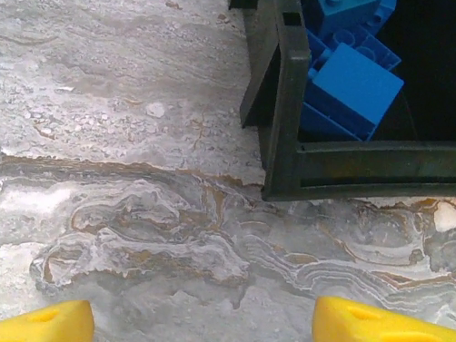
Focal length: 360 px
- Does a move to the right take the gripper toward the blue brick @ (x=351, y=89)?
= yes
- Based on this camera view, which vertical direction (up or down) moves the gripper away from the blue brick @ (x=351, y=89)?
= down
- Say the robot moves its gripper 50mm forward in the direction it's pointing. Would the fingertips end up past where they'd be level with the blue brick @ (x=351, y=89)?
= no
